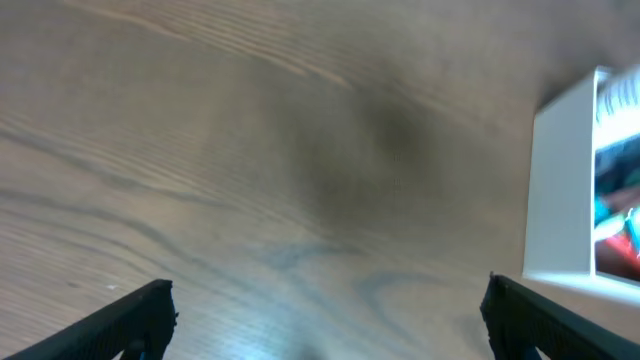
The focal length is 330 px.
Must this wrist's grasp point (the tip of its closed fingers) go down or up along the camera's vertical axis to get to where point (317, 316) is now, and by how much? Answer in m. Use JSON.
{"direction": "down", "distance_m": 0.102}

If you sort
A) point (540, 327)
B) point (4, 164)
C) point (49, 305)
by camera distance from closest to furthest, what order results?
point (540, 327) → point (49, 305) → point (4, 164)

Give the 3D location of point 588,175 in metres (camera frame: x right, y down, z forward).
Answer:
(0.228, -0.004, 0.275)

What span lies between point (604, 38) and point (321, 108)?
1.245ft

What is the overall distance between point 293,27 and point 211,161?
8.02 inches

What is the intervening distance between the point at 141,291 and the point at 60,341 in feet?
0.074

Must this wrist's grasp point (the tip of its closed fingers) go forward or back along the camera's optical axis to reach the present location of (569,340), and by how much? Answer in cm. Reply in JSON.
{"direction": "back", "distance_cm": 3.2}

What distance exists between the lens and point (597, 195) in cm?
34.6

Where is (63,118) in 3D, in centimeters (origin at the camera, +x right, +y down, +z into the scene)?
(-30.8, -7.4, 38.3)

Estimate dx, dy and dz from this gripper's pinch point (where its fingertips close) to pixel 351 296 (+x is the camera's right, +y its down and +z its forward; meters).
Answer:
(0.031, 0.084, 0.234)

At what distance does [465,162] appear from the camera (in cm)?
36.9

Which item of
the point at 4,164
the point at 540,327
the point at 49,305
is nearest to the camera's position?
the point at 540,327

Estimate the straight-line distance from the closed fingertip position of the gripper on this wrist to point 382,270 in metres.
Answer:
0.256

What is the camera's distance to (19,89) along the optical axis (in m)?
0.393

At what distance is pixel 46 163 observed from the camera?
0.367 meters

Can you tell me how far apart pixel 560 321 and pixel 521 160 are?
0.356 meters

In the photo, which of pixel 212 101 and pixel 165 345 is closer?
pixel 165 345

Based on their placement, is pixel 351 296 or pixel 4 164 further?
pixel 4 164

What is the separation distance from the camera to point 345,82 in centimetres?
39.6

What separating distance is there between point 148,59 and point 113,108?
0.076 meters

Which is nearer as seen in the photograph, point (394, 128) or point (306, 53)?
point (394, 128)

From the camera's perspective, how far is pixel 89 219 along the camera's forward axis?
350 mm

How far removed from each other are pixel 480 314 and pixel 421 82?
0.268 m

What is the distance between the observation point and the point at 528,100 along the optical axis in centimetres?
39.1

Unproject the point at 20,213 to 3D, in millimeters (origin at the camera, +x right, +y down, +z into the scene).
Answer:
(-330, 36, 351)

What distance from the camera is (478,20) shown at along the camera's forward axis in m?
0.423

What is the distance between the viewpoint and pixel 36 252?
340mm
